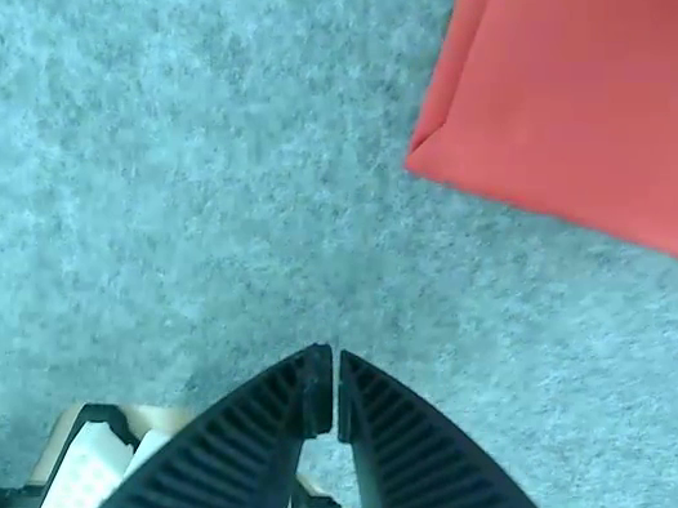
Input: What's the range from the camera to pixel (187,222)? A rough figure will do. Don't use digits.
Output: twenty-two centimetres
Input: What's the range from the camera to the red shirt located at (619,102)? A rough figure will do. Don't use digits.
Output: seventeen centimetres
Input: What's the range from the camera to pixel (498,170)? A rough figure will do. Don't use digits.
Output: eighteen centimetres
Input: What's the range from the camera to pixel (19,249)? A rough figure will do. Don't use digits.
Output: twenty-three centimetres
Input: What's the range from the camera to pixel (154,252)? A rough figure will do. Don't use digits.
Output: twenty-two centimetres
